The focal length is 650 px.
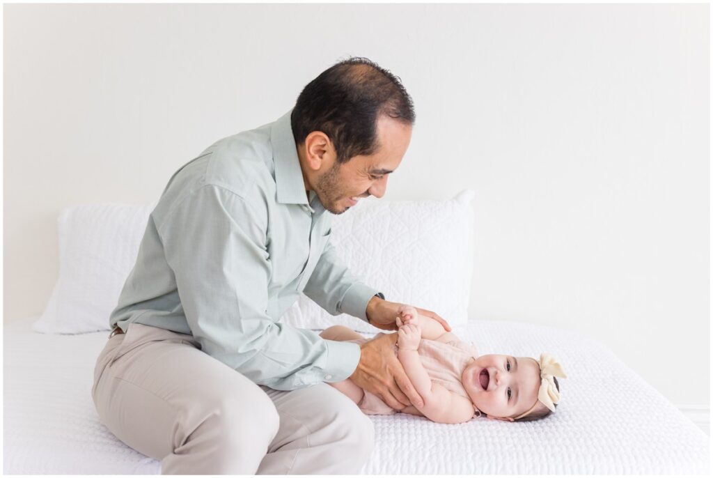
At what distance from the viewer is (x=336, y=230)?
77.6 inches

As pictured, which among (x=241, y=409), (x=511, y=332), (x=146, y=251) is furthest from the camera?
(x=511, y=332)

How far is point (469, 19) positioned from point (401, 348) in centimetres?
118

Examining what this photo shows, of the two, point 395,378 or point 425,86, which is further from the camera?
point 425,86

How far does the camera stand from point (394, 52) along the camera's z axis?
6.91ft

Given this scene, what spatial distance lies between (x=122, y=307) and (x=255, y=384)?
1.25ft

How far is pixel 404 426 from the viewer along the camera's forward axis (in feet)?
4.50

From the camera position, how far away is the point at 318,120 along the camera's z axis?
50.0 inches

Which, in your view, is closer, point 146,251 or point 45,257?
point 146,251

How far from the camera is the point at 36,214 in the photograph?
7.50 feet

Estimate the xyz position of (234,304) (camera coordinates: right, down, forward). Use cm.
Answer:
(-22, 12, 118)

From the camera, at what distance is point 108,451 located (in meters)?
1.25

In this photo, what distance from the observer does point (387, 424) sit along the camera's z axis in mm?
1376

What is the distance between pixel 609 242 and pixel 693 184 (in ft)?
1.05

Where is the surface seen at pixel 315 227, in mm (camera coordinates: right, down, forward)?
(-91, -25, 1423)

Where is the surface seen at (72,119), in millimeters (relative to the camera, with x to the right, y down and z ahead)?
(-973, -409, 2221)

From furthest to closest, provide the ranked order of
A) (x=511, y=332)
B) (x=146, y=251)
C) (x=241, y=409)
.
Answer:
(x=511, y=332) → (x=146, y=251) → (x=241, y=409)

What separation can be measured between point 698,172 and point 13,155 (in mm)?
2299

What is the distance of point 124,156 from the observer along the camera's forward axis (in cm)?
222

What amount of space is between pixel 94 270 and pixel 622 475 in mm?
1583

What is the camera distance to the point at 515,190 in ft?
7.03

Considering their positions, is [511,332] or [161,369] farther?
[511,332]

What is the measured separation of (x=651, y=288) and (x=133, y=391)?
5.57 feet
